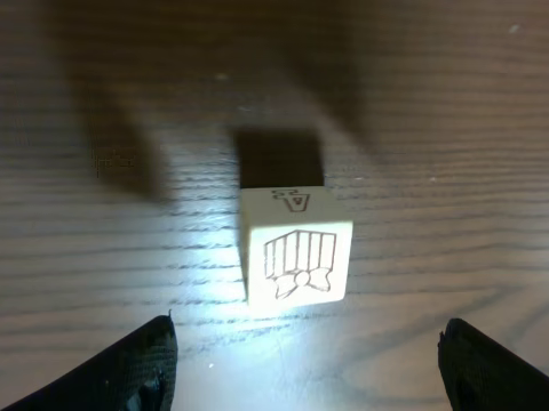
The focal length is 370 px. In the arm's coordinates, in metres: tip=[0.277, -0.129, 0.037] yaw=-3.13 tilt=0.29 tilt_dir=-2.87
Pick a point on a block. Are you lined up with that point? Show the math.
Block: at (295, 218)
Spot straight below the gripper: (288, 294)
Error right in the picture ≈ 0.003 m
Error up in the picture ≈ 0.024 m
Picture right, in the arm's axes = (cos(yaw), sin(yaw)) = (cos(-3.13), sin(-3.13)) = (-1.000, -0.012)
Picture up, in the arm's axes = (-sin(yaw), cos(yaw)) = (0.012, -1.000)
Move = error right * picture right + error up * picture up = 0.003 * (-1.000, -0.012) + 0.024 * (0.012, -1.000) = (-0.003, -0.024) m
Goal = tip + move = (0.277, -0.129) + (-0.003, -0.024) = (0.274, -0.153) m
Length of the move = sqrt((-0.003)^2 + (-0.024)^2) = 0.024 m
Lined up (within 0.02 m)? 0.024 >= 0.02, so no
